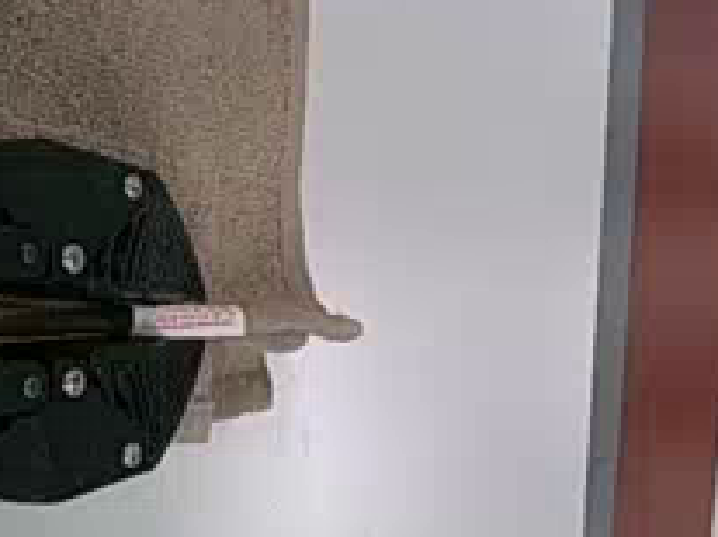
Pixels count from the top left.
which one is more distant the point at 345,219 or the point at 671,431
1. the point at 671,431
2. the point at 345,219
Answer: 1.
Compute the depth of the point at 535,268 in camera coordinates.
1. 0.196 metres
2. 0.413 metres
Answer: 2.
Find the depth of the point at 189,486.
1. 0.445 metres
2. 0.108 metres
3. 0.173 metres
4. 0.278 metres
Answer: 4.
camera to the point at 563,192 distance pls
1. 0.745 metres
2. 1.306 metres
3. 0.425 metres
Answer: 3.
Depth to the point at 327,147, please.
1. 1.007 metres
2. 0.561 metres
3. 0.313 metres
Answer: 3.
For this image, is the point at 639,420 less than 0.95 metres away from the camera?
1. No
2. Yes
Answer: 1.
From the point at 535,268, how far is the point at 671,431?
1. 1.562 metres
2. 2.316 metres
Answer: 2.
